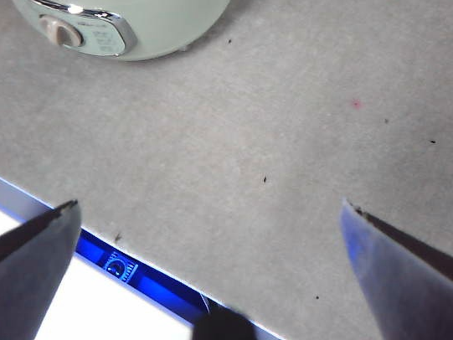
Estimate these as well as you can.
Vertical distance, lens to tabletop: 40 centimetres
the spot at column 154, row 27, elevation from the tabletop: 8 centimetres
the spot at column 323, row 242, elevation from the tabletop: 0 centimetres
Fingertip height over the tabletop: 27 centimetres
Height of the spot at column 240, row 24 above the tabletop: 0 centimetres
